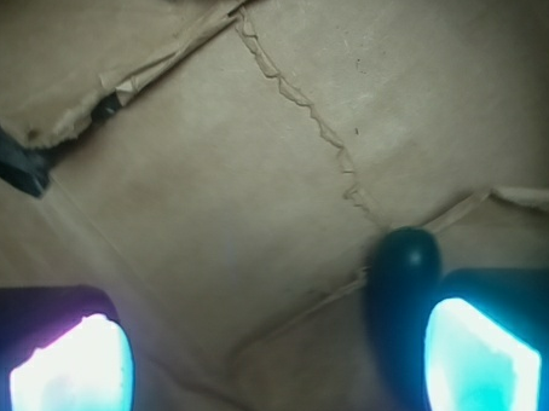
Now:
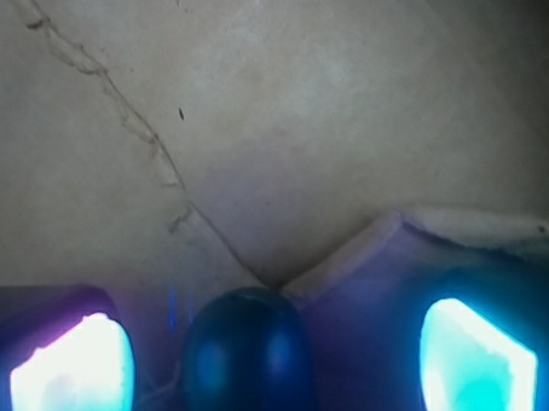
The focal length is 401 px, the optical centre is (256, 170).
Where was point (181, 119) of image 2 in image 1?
[357, 134]
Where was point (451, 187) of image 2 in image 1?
[505, 177]
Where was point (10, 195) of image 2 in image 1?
[247, 176]
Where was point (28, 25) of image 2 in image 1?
[267, 76]
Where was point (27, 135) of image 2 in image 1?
[261, 141]
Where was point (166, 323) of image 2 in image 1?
[338, 253]
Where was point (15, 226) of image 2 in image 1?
[249, 195]
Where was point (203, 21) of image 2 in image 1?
[372, 79]
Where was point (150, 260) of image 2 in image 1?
[332, 215]
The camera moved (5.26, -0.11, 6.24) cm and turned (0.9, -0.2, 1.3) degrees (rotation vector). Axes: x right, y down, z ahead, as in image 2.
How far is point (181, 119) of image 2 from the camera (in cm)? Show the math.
Match in image 1: (357, 134)
Lens distortion: small
Without the rotation = (357, 134) rotated by (-0.9, 0.2, -1.3) degrees = (358, 138)
Parallax in x = 358 - 181 = 177 px
Pixels from centre = 358 - 256 = 102 px
Depth = (focal length · move right - pixels from centre · move ahead) / parallax = (401 · 5.26 - 102 · 6.24) / 177 = (2109.26 - 636.48) / 177 = 1472.78 / 177 = 8.3 cm
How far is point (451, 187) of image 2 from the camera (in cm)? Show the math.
Match in image 1: (505, 177)
Lens distortion: too large to triangulate
Depth ≈ 8.1 cm
